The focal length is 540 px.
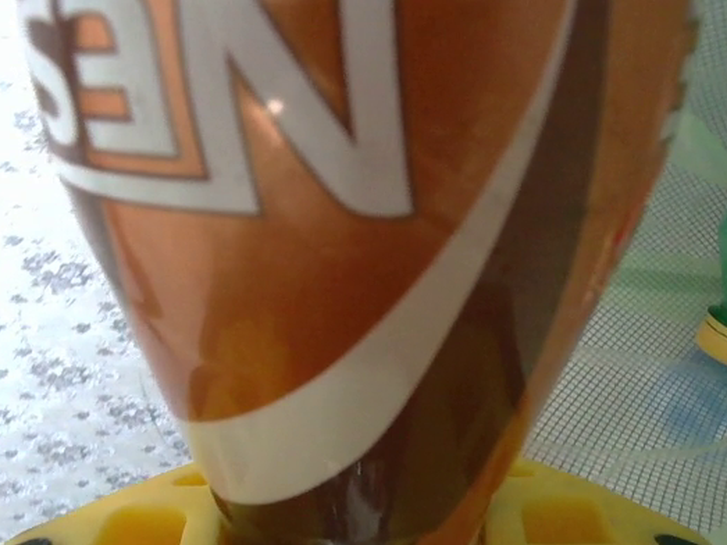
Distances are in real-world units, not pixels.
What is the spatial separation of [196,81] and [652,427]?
26.0 centimetres

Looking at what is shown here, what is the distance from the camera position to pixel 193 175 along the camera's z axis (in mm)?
43

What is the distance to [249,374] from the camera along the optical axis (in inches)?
1.91

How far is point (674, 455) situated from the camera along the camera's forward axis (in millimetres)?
232

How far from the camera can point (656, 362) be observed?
10.40 inches

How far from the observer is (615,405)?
0.24 meters

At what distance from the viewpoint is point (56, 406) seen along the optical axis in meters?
0.50

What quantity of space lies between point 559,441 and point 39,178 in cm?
35.9

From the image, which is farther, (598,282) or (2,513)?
(2,513)

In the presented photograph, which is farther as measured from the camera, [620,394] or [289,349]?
[620,394]

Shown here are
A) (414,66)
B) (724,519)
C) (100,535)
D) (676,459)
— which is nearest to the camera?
(414,66)

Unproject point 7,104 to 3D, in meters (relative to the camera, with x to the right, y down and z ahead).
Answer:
(-0.223, -0.105, 0.330)

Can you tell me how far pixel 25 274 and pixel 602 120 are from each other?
1.498 ft

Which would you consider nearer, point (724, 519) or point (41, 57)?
point (41, 57)

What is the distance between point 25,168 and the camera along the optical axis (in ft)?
1.17

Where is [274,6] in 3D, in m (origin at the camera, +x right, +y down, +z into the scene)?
(-0.006, -0.019, 0.038)

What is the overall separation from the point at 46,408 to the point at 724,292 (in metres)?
0.54

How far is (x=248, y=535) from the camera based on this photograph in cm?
6.3

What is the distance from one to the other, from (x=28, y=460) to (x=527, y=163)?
634 mm

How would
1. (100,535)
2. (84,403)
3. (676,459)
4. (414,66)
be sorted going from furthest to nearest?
(84,403), (676,459), (100,535), (414,66)

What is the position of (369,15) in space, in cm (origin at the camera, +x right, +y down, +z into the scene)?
(0.0, -1.8, 3.8)

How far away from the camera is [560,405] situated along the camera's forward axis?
0.774 feet

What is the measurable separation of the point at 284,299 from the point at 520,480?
0.166 feet
